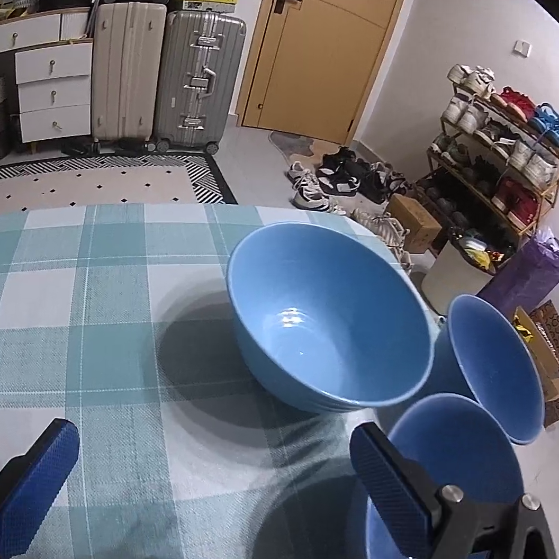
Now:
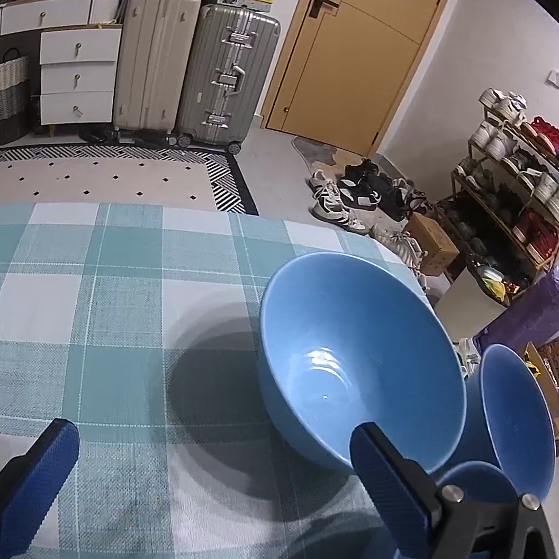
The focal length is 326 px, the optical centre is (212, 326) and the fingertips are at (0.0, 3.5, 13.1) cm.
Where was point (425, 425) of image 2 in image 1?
[395, 367]
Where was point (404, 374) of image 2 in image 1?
[370, 323]
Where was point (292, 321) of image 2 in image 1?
[261, 285]
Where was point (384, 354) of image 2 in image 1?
[353, 309]
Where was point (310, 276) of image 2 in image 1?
[273, 244]
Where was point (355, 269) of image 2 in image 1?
[319, 236]
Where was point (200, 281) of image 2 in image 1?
[181, 263]
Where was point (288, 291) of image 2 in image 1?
[253, 259]
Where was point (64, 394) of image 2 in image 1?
[67, 367]
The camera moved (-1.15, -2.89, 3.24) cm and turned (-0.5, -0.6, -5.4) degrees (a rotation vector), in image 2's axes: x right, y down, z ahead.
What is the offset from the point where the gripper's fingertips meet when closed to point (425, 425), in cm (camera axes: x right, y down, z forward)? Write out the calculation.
Same point in image 1: (395, 367)
Lens distortion: too large to triangulate
Estimated depth ≈ 19.9 cm
Right of the camera ≈ 16.1 cm
Down from the camera ≈ 7.5 cm
From the fingertips = (right, down, depth) − fingertips = (16.1, 7.5, 19.9) − (0.0, 3.5, 13.1) = (16.1, 4.0, 6.8) cm
Is that point where the fingertips would close? no
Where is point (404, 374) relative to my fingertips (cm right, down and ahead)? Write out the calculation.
Same point in image 1: (370, 323)
Lens distortion: too large to triangulate
Estimated depth ≈ 22.8 cm
Right of the camera ≈ 15.5 cm
Down from the camera ≈ 3.9 cm
From the fingertips = (right, down, depth) − fingertips = (15.5, 3.9, 22.8) − (0.0, 3.5, 13.1) = (15.5, 0.4, 9.7) cm
Is that point where the fingertips would close? no
